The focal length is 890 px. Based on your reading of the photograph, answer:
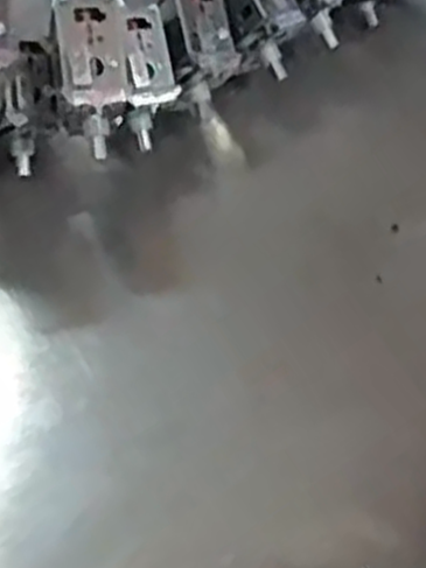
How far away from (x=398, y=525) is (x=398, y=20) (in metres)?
0.25

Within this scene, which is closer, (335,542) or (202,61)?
(335,542)

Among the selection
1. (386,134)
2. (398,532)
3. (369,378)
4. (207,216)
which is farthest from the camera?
(386,134)

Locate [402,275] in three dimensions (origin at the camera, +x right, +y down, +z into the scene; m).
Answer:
(0.077, -0.003, 0.365)

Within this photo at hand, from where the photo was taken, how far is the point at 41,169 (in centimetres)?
39.8

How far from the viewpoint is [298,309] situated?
350 mm

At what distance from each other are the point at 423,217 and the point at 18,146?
171mm

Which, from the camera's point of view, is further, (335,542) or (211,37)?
(211,37)

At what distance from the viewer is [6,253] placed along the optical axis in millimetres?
394

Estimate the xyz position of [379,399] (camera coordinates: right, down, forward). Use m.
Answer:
(0.062, 0.043, 0.329)

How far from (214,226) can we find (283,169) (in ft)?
0.15

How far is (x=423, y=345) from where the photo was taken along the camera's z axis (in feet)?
1.12

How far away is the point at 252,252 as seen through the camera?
14.44 inches

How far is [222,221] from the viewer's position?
14.74 inches

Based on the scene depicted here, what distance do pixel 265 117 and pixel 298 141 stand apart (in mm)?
18

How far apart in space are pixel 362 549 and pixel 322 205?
5.98 inches

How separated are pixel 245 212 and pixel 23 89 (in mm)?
100

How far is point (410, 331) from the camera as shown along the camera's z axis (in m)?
0.35

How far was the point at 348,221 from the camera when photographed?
384 mm

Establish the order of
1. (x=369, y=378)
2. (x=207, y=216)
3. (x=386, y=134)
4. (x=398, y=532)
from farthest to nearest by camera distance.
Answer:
(x=386, y=134), (x=207, y=216), (x=369, y=378), (x=398, y=532)

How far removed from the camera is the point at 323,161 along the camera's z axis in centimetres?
40.3

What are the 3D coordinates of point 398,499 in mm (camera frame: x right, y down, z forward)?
(66, 76, 307)

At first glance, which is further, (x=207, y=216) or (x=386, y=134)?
(x=386, y=134)
